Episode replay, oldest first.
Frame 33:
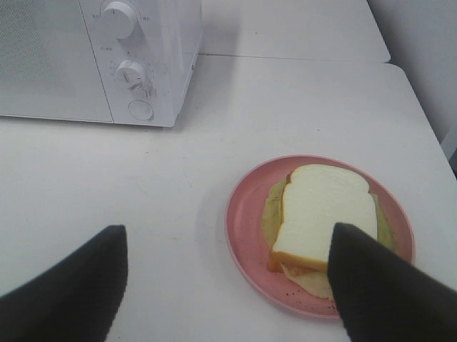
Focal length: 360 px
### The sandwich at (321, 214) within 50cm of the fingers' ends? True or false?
true

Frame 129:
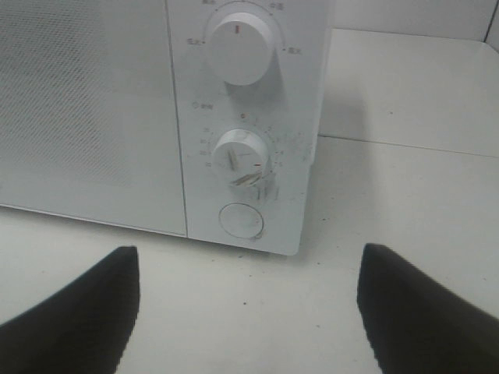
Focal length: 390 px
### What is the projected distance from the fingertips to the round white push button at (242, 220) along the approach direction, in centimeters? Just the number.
17.1

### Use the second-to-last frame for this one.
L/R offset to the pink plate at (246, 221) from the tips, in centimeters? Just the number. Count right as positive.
+2.8

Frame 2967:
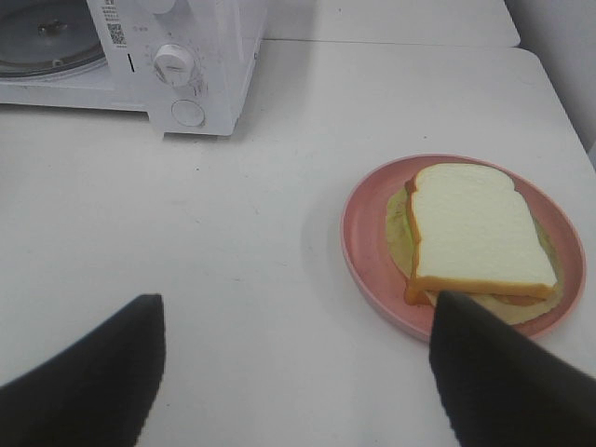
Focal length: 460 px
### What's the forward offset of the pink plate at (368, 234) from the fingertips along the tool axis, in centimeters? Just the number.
30.2

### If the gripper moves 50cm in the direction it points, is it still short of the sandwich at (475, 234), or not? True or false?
false

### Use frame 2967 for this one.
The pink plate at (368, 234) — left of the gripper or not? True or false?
false

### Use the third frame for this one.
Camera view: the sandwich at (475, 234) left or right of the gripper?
right

